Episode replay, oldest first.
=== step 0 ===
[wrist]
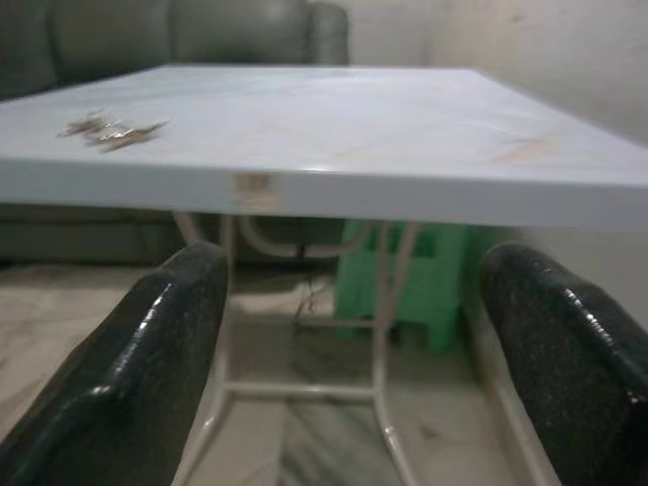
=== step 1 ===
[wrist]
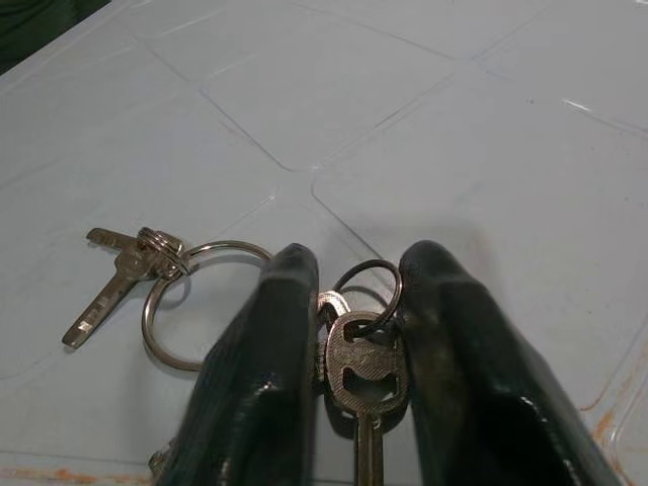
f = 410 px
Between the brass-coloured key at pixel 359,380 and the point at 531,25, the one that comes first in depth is the brass-coloured key at pixel 359,380.
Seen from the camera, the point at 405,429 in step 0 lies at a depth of 92.1cm.
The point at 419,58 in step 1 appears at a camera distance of 21.4cm.
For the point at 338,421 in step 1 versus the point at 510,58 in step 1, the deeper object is the point at 510,58 in step 1.
